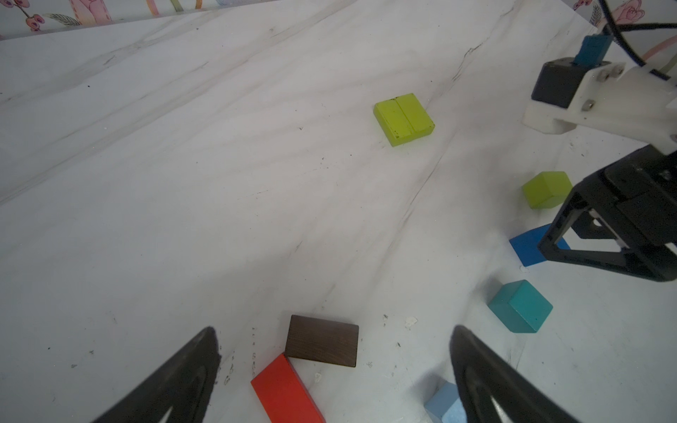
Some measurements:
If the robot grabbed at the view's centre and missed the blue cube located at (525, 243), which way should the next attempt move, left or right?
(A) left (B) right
B
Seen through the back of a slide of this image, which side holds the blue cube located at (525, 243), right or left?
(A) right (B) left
B
